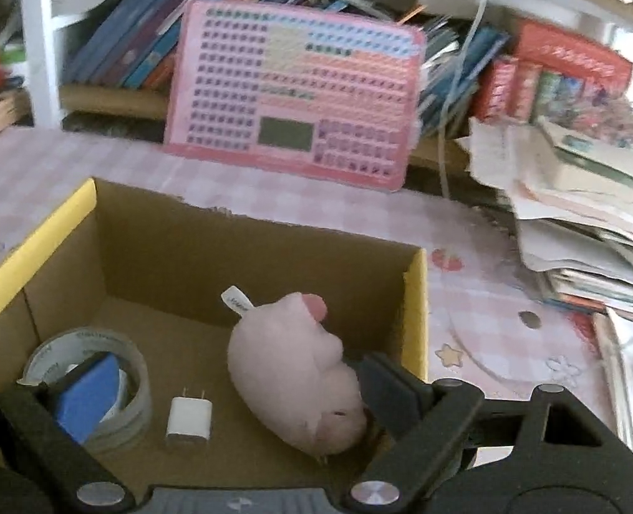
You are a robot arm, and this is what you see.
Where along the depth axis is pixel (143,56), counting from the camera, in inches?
approx. 24.4 inches
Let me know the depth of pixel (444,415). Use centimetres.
approx. 8.5 centimetres
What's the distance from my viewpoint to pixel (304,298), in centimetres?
approx. 29.0 centimetres
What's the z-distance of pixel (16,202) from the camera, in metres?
approx. 0.454 metres
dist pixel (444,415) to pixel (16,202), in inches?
approx. 20.8 inches
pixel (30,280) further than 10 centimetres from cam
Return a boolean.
true
